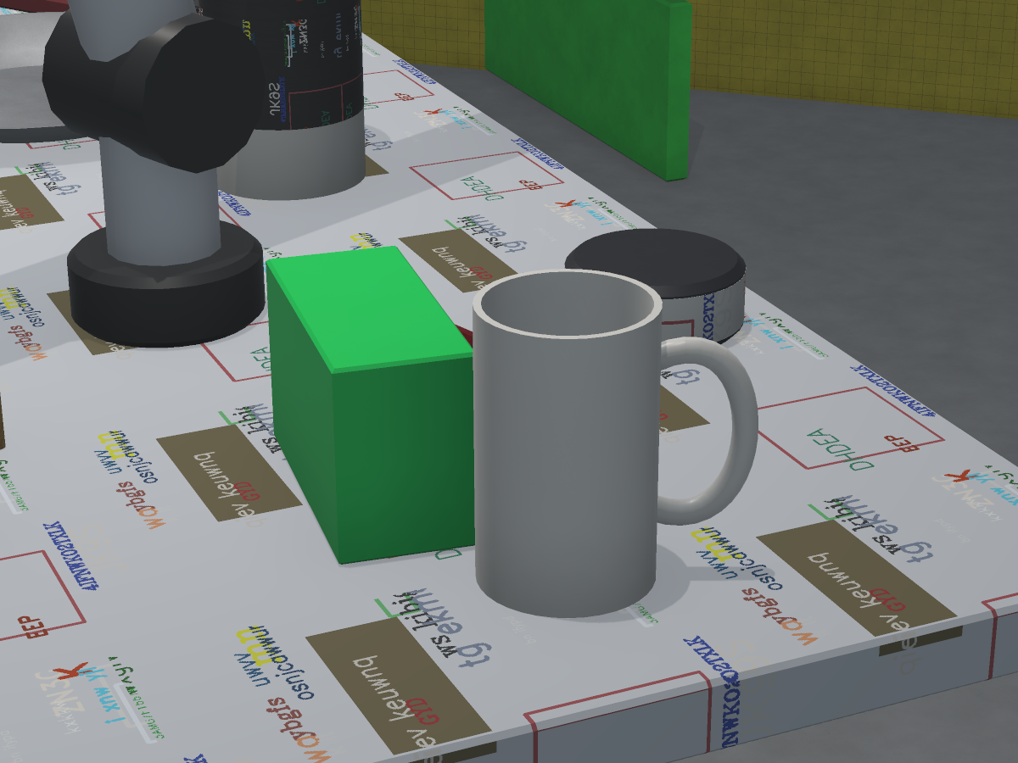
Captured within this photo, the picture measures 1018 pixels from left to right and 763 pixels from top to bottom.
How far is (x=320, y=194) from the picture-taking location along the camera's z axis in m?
1.292

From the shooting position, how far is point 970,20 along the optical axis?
3.688 m

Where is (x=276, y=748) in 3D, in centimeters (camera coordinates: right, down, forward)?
(-7.7, 12.2, 78.3)

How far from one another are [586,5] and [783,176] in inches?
16.15

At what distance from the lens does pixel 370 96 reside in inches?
57.78

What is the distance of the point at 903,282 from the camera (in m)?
3.074

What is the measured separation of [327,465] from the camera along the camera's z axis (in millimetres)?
897

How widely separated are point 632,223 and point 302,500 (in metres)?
0.360

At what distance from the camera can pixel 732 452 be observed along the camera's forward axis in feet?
2.859

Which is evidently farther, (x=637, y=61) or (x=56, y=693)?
(x=637, y=61)

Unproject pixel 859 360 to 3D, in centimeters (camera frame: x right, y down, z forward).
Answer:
(42.2, -2.5, 283.8)

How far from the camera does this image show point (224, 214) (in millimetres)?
1267

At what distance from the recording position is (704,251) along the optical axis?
3.651 feet

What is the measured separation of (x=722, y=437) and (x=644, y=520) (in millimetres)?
150

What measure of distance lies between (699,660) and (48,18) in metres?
0.878

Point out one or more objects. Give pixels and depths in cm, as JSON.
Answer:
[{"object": "block", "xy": [372, 403], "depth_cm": 87.7}]

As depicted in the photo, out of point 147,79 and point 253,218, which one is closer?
point 147,79

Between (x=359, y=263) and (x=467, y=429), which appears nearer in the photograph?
(x=467, y=429)
